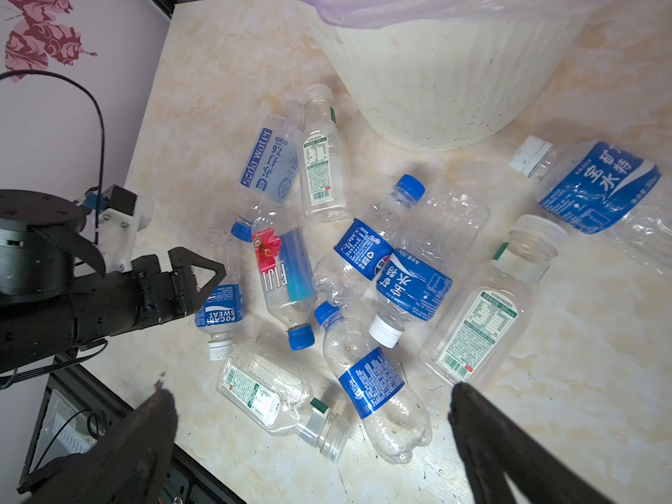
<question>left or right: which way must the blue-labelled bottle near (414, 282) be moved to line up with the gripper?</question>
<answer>Left.</answer>
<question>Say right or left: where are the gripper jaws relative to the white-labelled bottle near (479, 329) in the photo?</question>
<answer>Left.</answer>
